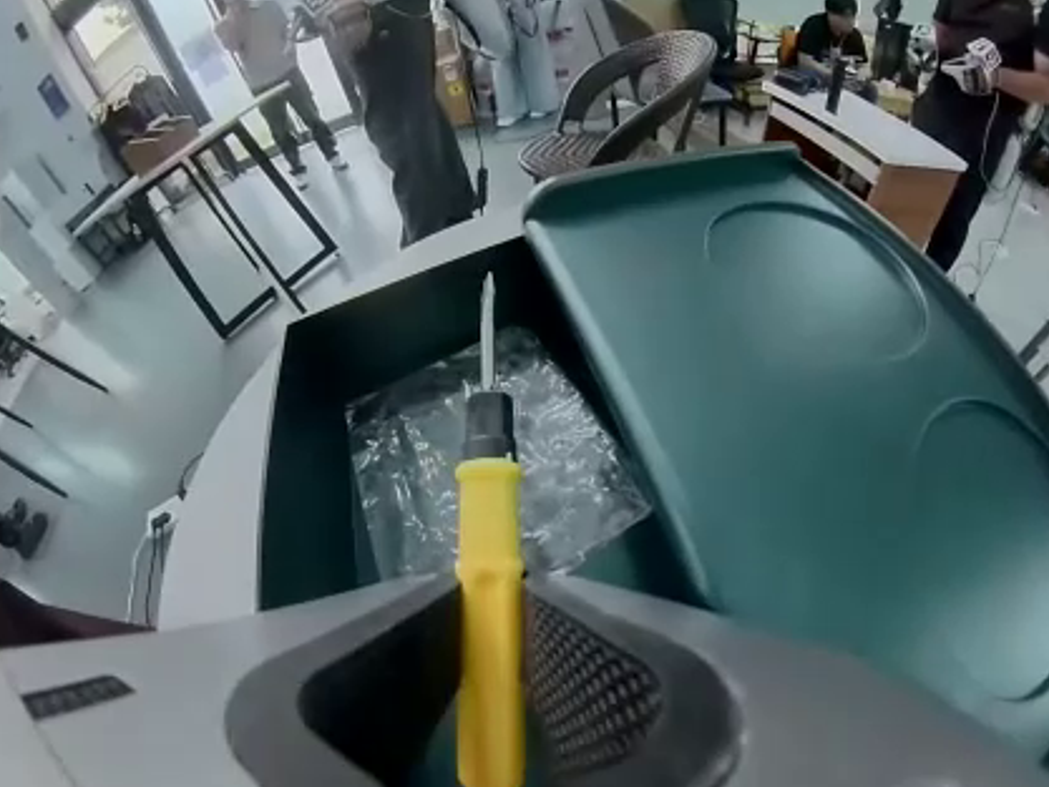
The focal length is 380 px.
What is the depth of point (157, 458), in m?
1.200
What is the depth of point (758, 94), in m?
2.512
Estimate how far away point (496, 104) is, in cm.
235.9
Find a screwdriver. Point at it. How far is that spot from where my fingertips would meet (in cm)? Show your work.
Where the fingertips would meet: at (475, 569), depth ≈ 10.7 cm
Screwdriver: at (486, 604), depth ≈ 9.0 cm
Ahead = object depth - fingertip depth = 9.0 - 10.7 = -1.7 cm
Right of the fingertips ≈ 0.4 cm
Down from the fingertips ≈ 0.2 cm
Total distance = sqrt(ahead^2 + right^2 + down^2) = sqrt((-1.7)^2 + 0.4^2 + 0.2^2) = 1.8 cm
